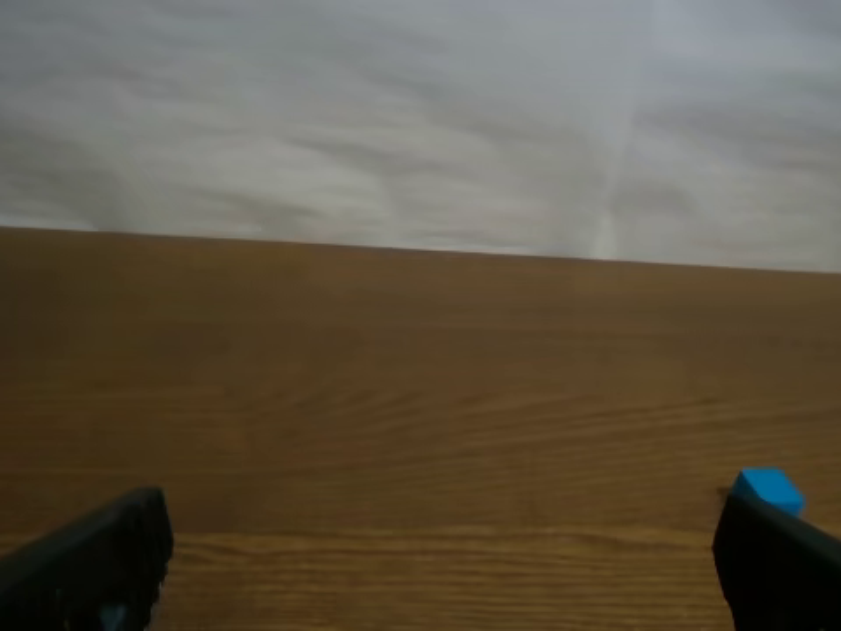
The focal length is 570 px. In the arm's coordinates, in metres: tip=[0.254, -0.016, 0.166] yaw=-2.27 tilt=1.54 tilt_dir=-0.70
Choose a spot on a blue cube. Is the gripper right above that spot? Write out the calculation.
Blue cube: pixel (771, 488)
Where the gripper would land: below the picture
Gap right in the picture ≈ 0.199 m
Gap up in the picture ≈ 0.186 m
Picture right, in the arm's axes = (cos(yaw), sin(yaw)) = (cos(-2.27), sin(-2.27)) = (-0.644, -0.765)
Picture up, in the arm's axes = (-sin(yaw), cos(yaw)) = (0.765, -0.644)
Move = gap right × picture right + gap up × picture up = 0.199 × (-0.644, -0.765) + 0.186 × (0.765, -0.644) = (0.014, -0.272) m
Target = tip + move = (0.254, -0.016) + (0.014, -0.272) = (0.268, -0.288) m
Length of the move = √(0.014² + (-0.272)²) = 0.272 m
Lined up (within 0.02 m)? 0.272 ≥ 0.02, so no
